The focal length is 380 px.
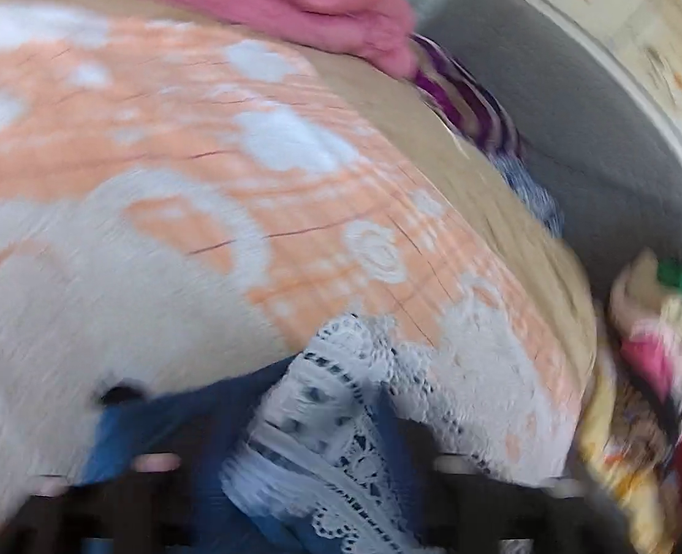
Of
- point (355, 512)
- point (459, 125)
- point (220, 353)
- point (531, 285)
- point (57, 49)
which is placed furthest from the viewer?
point (459, 125)

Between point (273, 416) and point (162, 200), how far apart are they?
0.501 feet

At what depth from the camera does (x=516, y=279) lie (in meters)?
0.490

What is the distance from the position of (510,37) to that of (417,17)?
40.3 centimetres

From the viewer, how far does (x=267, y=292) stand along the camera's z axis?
0.210 m

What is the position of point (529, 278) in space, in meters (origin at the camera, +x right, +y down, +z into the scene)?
(0.301, -0.001, 0.546)

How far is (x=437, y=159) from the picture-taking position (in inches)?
24.64

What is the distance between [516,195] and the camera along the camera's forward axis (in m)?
0.943

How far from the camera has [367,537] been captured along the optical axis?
0.095m

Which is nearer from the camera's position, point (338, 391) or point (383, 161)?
point (338, 391)

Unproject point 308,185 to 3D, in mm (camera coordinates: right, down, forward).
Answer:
(-26, -77, 310)

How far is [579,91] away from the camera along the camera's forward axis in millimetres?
1008

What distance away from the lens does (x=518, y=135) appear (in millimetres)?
1091

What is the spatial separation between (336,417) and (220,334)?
86mm

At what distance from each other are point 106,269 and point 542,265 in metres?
0.710

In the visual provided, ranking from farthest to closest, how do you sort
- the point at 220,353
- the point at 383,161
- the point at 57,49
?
the point at 383,161 → the point at 57,49 → the point at 220,353

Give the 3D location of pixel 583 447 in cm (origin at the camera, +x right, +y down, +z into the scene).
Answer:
(51.5, 33.9, 60.6)

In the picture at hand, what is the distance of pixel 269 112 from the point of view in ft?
1.115

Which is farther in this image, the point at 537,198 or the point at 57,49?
the point at 537,198

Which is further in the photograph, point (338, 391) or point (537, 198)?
point (537, 198)

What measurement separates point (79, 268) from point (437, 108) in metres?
1.038

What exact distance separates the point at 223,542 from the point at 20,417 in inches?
3.58

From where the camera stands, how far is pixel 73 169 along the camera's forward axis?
0.171 m
